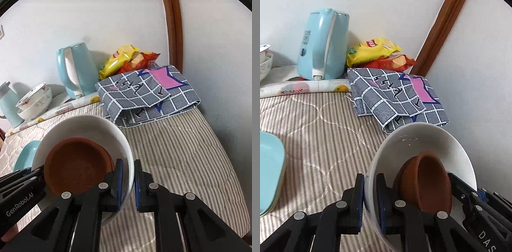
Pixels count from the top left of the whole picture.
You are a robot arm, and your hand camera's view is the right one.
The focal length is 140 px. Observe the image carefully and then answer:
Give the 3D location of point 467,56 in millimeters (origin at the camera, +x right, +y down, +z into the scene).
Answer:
(314, -272, 407)

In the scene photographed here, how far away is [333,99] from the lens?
32.0 cm

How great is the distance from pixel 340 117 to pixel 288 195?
193mm

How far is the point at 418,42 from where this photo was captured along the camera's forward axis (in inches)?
20.52

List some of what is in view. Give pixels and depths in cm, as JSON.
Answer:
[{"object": "light-blue kettle", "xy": [322, 45], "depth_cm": 22.4}, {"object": "small brown bowl", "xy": [427, 183], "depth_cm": 12.5}, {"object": "white bowl", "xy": [427, 144], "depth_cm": 14.7}, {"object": "folded grey checked cloth", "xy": [394, 96], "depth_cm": 34.4}]

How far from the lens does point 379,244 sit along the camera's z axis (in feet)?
0.507

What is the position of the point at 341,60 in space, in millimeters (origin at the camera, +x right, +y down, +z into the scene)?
(-118, -188, 342)

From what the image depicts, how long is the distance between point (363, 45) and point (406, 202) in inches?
18.08

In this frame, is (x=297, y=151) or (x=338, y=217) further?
(x=297, y=151)

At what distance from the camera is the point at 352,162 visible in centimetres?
23.3

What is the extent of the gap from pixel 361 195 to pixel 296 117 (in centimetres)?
24.7

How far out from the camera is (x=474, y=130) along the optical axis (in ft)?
1.385

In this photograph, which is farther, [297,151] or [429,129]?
[297,151]

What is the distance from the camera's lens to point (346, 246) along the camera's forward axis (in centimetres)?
13.5

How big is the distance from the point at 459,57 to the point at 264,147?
2.123 ft

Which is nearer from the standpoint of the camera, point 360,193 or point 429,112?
point 360,193

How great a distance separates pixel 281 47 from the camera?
0.308 m

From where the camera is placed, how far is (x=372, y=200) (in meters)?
0.079
